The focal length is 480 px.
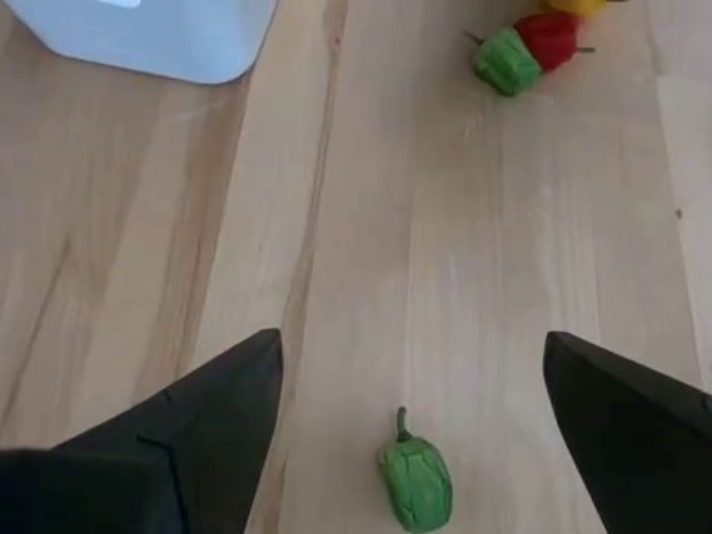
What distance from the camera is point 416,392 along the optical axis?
0.213 metres

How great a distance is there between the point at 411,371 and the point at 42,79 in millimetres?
255

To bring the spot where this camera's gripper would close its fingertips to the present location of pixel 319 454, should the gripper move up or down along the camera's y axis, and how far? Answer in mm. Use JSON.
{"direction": "down", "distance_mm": 60}

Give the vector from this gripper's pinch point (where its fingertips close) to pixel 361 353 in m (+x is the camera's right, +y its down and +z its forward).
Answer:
(-0.012, 0.020, 0.110)

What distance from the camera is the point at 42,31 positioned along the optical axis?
0.255 meters

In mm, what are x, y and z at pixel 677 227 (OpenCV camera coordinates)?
(169, -21, 246)

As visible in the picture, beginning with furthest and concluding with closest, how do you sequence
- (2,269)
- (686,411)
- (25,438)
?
(2,269) → (25,438) → (686,411)

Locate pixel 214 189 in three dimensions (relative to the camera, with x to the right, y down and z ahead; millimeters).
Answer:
(-72, -40, 247)

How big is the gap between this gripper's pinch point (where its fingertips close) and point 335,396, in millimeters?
112

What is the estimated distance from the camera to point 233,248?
0.236 meters

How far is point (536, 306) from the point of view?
0.229 metres

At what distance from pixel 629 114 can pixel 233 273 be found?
238 millimetres

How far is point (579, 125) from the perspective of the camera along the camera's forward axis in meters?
0.268

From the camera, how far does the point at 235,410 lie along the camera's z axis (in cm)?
7.7

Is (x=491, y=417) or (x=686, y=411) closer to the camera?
(x=686, y=411)

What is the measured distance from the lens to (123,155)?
0.253 metres

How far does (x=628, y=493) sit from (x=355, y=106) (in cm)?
23.5

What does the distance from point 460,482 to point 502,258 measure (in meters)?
0.106

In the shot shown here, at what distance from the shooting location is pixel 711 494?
0.059m

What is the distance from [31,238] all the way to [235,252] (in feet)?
0.321

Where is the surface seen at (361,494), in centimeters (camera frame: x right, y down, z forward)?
(0.2, 9.4, 19.7)

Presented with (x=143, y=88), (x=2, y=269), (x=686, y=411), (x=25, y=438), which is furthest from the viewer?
(x=143, y=88)

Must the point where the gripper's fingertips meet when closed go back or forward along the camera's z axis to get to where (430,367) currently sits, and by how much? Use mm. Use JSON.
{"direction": "forward", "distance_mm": 108}

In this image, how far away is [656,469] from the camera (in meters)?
0.069

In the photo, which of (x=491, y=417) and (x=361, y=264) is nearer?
(x=491, y=417)

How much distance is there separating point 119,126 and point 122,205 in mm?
48

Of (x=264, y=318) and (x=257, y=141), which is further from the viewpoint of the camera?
(x=257, y=141)
